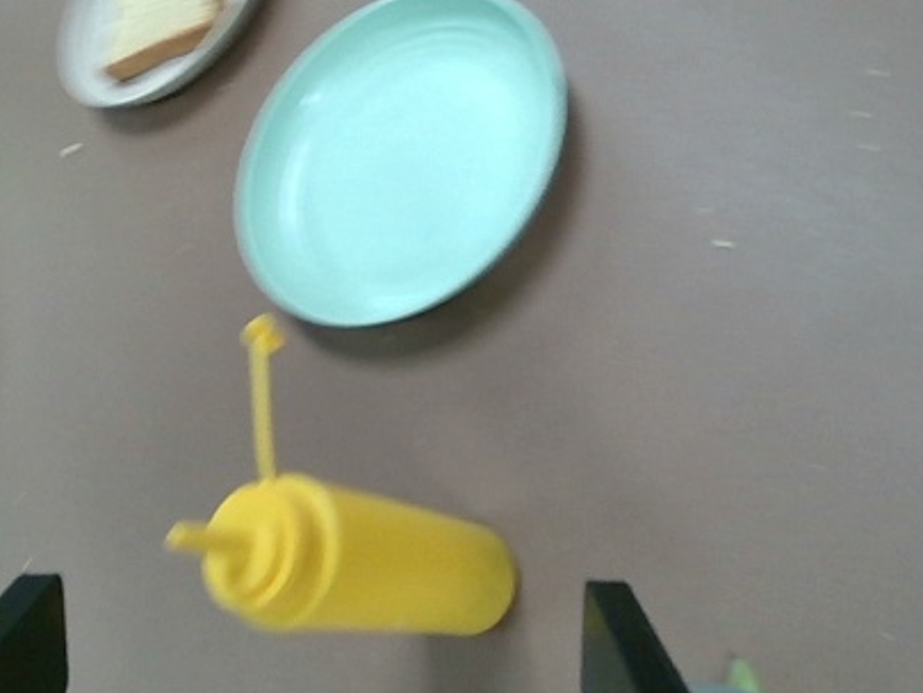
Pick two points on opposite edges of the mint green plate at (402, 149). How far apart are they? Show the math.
Real size: about 20.0 cm
Edges: (285, 309), (515, 3)
Size in the image = sqrt((515 - 285)^2 + (309 - 3)^2) = 383 px
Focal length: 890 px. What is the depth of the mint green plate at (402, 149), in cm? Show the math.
Depth = focal length * real size / size in the image = 890 * 20.0 / 383 = 46.5 cm
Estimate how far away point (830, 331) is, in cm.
34.5
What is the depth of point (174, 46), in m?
0.627
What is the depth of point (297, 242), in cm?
50.3
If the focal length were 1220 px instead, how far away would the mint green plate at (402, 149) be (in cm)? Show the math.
Depth = focal length * real size / size in the image = 1220 * 20.0 / 383 = 63.7 cm
